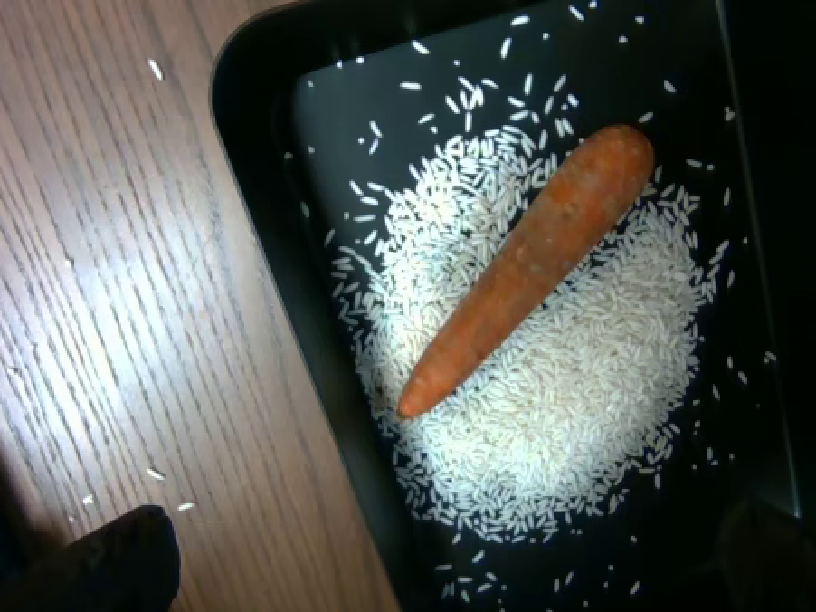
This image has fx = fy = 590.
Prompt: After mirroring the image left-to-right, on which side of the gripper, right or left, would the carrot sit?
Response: left

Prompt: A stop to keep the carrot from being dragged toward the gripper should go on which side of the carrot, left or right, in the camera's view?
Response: left

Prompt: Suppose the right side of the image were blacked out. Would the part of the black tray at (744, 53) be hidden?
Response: yes

